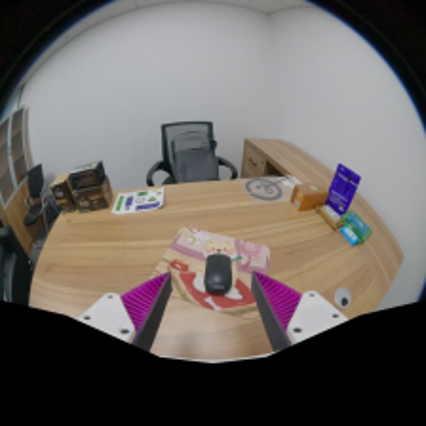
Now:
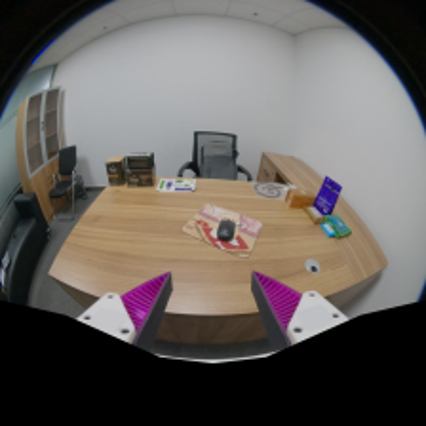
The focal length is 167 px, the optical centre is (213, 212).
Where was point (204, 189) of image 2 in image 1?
[176, 201]
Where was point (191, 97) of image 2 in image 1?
[155, 87]
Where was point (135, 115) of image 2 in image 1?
[97, 117]
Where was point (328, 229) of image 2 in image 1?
[349, 234]
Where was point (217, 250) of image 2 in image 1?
[210, 311]
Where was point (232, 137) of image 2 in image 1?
[208, 125]
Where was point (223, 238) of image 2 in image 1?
[216, 291]
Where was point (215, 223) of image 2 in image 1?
[200, 262]
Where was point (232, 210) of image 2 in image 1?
[222, 232]
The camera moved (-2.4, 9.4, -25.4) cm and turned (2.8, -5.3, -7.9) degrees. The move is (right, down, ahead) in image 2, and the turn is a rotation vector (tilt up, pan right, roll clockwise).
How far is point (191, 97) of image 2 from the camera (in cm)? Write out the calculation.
Same point in image 1: (155, 87)
Lens distortion: too large to triangulate
Depth ≈ 152.5 cm
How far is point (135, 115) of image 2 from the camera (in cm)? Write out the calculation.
Same point in image 1: (97, 117)
Lens distortion: too large to triangulate
Depth ≈ 157.5 cm
